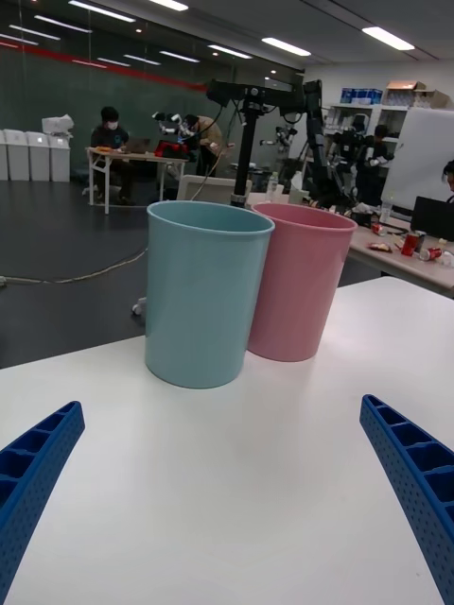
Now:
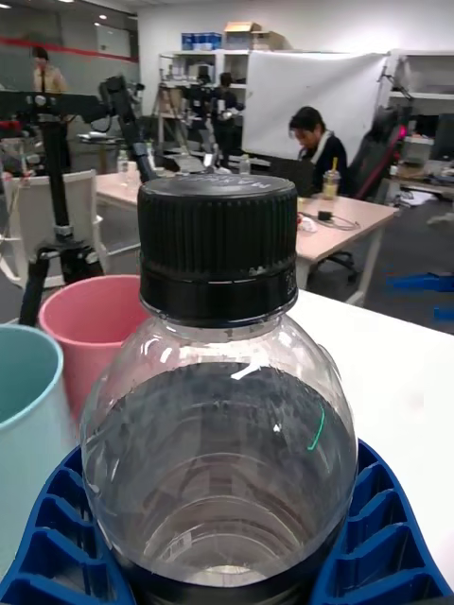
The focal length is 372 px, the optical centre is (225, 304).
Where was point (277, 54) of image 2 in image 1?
[438, 111]
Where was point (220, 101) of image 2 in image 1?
[370, 149]
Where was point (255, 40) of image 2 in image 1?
[417, 97]
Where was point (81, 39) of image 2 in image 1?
hidden
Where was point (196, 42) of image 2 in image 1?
[355, 96]
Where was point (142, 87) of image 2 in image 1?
[295, 132]
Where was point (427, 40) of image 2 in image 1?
out of view
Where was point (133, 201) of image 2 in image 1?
hidden
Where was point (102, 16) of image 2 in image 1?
[273, 71]
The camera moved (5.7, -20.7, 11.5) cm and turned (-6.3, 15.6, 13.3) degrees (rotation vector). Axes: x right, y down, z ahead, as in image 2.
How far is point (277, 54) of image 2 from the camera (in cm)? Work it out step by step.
In image 1: (438, 111)
Lens distortion: small
Without the rotation = (438, 111) rotated by (6.3, -15.6, -13.3) degrees = (278, 45)
Parallax in y = 45 - 54 = -9 px, too small to triangulate
Depth ~ 552.4 cm
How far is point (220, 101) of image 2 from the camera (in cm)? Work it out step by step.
In image 1: (370, 149)
Lens distortion: small
Without the rotation = (370, 149) rotated by (6.3, -15.6, -13.3) degrees = (224, 90)
Parallax in y = 90 - 101 = -11 px
Pixels from centre = 90 - 304 = -214 px
Depth = (focal length * move down - pixels from centre * move ahead) / parallax = (372 * (-20.7) - (-214) * 11.5) / (-11) = (-7700.4 - (-2461)) / (-11) = -5239.4 / (-11) = 476.3 cm
